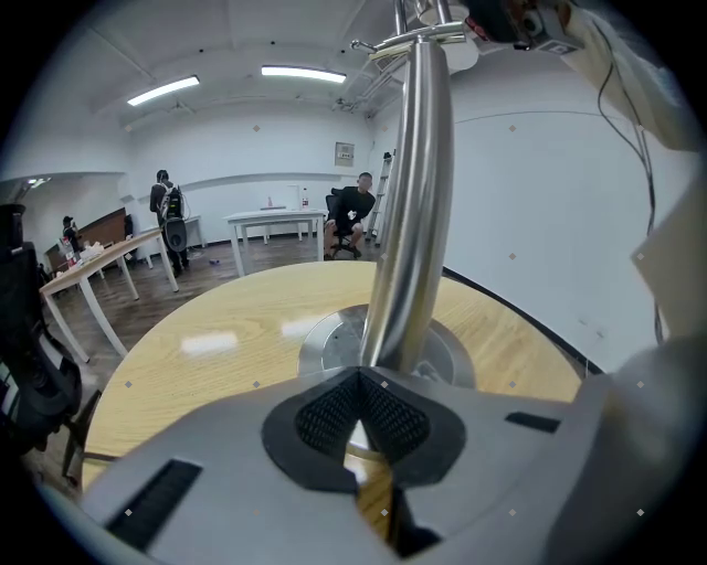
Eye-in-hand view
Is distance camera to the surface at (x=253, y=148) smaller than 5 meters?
Yep.
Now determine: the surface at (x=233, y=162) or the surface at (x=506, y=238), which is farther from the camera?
The surface at (x=233, y=162).
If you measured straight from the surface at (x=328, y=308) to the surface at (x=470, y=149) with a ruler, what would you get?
2.72 meters.
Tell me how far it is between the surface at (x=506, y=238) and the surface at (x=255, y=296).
2.35 meters.
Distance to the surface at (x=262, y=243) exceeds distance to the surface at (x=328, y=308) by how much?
3.06 meters.
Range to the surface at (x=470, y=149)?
1.59 meters.
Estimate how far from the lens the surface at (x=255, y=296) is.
0.26 meters.
